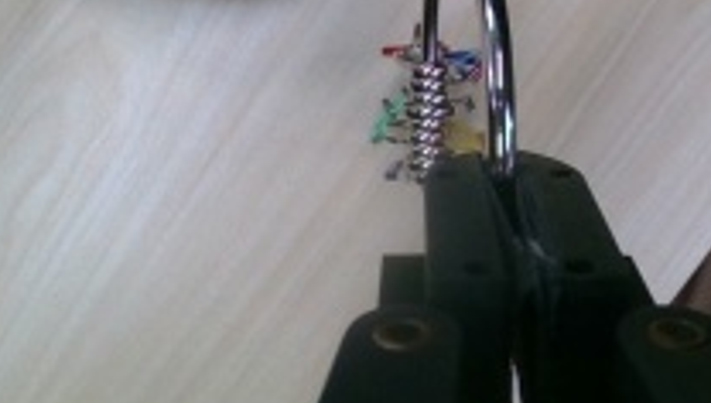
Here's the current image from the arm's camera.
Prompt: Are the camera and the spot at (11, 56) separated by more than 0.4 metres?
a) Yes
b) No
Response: b

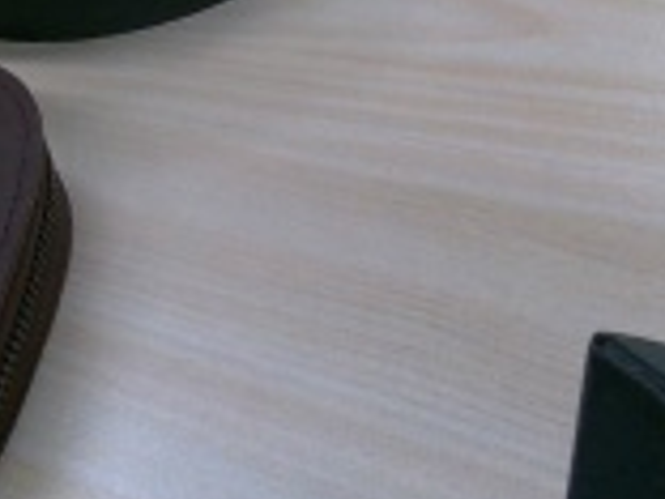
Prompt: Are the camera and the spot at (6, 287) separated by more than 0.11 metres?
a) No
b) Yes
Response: b

